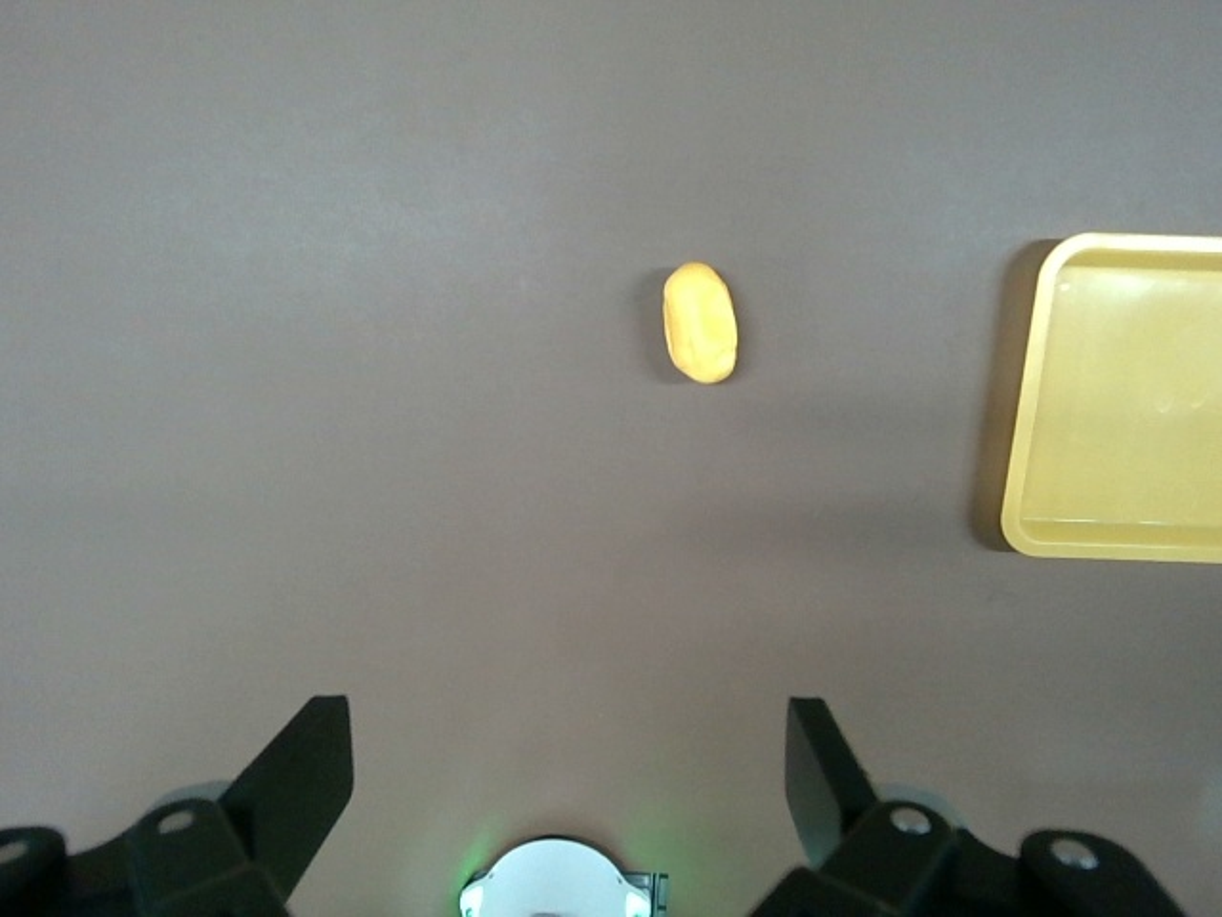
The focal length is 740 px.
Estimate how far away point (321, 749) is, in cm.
13.6
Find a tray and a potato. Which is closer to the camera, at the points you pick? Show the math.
Tray: at (1129, 423), depth: about 60.8 cm
Potato: at (699, 323), depth: about 54.4 cm
Compare the depths: 54.4 < 60.8
Closer to the camera: potato
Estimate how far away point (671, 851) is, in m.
0.708
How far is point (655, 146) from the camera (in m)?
0.572
